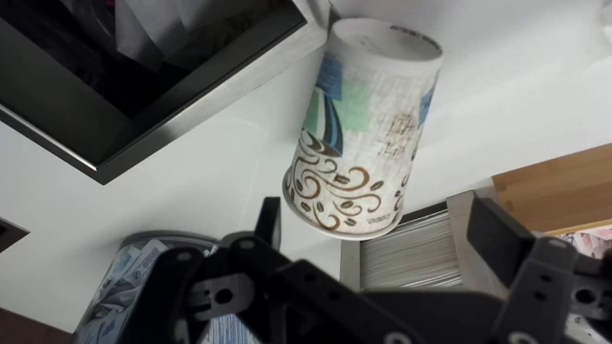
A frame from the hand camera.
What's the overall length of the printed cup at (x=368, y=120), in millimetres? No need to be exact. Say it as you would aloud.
One hundred twenty-six millimetres.
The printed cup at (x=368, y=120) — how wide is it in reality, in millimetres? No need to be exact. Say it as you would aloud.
Sixty-four millimetres.
